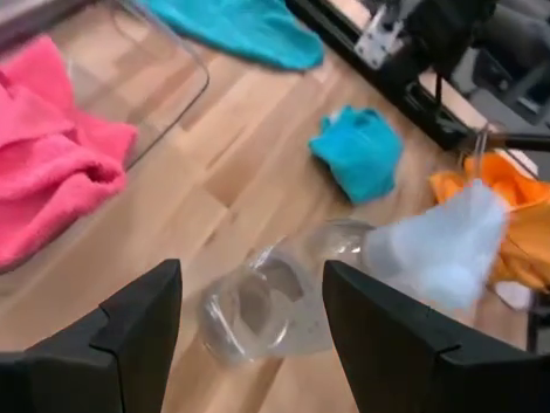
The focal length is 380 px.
grip width for the teal towel @ (x=356, y=145)	12.0 centimetres
the pink towel @ (x=2, y=164) z distance from camera	26.6 centimetres
